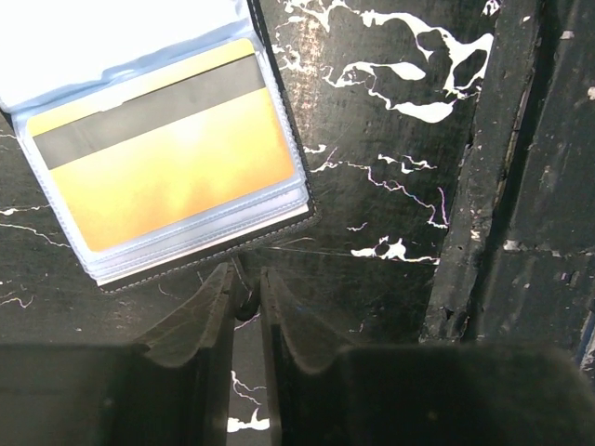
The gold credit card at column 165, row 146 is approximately 0.054 metres in width.
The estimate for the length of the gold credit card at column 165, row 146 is 0.086 metres.
